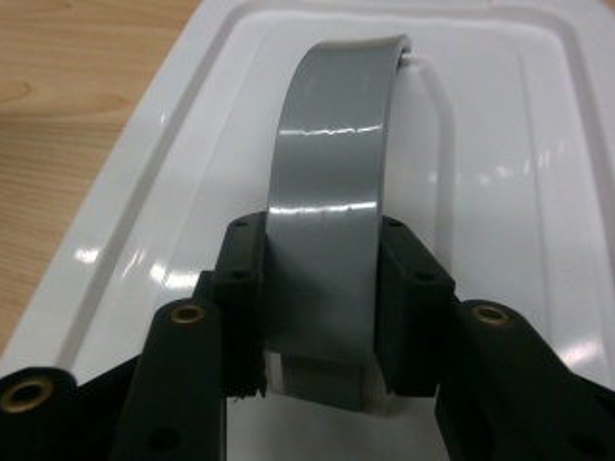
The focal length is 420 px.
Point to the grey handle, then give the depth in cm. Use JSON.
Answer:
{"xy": [337, 145], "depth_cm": 9.3}

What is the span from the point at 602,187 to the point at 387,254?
0.095m

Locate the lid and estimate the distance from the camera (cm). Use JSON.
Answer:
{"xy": [510, 181], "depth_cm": 14.1}

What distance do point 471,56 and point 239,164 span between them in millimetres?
104

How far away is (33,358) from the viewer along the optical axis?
0.369ft

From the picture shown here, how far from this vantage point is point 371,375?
92 millimetres

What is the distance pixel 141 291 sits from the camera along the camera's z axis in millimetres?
125

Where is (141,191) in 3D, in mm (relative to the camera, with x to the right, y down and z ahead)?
(-59, -14, 145)

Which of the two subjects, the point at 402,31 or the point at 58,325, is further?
the point at 402,31

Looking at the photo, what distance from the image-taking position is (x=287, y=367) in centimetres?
9.1

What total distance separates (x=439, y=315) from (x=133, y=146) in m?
0.128

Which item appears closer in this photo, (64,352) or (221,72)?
(64,352)

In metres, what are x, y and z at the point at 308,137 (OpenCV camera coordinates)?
(0.000, -0.021, 0.095)

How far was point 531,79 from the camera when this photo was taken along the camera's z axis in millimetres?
164

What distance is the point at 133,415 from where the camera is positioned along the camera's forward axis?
0.049 meters

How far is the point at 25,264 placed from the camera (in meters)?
0.132

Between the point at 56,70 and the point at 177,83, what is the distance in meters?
0.064

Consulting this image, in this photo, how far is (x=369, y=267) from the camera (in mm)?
88

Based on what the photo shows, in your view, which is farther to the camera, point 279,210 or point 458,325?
point 279,210
